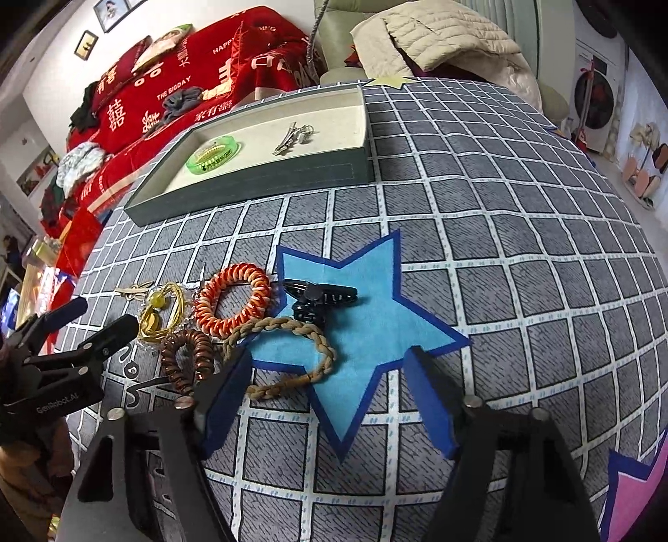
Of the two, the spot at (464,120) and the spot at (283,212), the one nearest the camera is the spot at (283,212).
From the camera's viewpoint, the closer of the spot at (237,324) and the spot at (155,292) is the spot at (237,324).
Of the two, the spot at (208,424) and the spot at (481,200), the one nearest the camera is the spot at (208,424).
